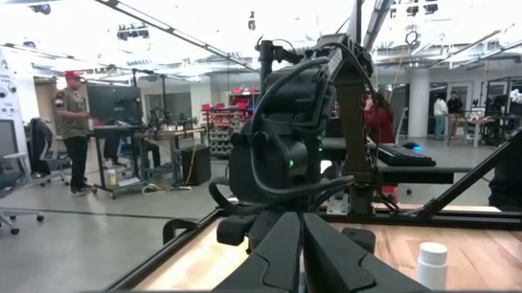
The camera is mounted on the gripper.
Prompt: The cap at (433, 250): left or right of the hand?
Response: The answer is right.

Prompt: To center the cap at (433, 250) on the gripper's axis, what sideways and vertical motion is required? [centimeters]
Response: Aligning the claw with the cap at (433, 250) in the end effector's frame takes 21.8 centimeters right and 20.0 centimeters down.

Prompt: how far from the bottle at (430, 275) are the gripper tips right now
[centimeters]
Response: Close to 41.6 centimeters.

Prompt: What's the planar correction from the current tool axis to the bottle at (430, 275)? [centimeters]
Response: The gripper should go 21.5 centimeters right and 23.3 centimeters down.

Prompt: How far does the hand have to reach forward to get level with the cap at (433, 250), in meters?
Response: Roughly 0.281 meters.

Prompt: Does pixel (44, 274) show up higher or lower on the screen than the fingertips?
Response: In the photo, pixel (44, 274) appears lower than the fingertips.

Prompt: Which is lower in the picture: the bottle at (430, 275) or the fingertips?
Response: The bottle at (430, 275) is lower in the picture.

